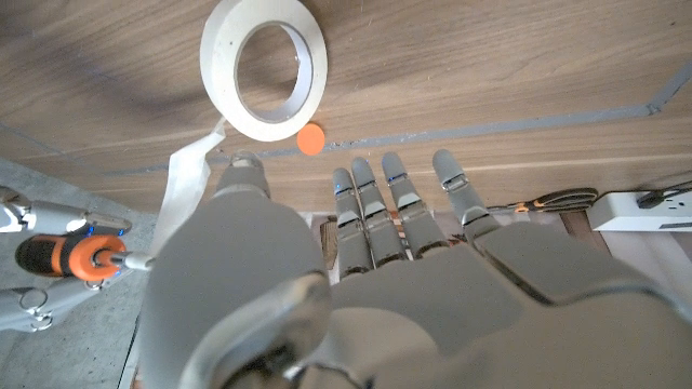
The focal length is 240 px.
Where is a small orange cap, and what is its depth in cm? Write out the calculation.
Position in the image: (310, 137)
Edge pixels: (296, 138), (324, 138)
Size in the image = 324 - 296 = 28 px
Actual size: about 4.1 cm
Distance from the camera = focal length * actual size / size in the image = 240 * 4.1 / 28 = 35.1 cm
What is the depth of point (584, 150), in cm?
33.7
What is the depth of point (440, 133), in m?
0.34
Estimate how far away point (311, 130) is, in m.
0.35
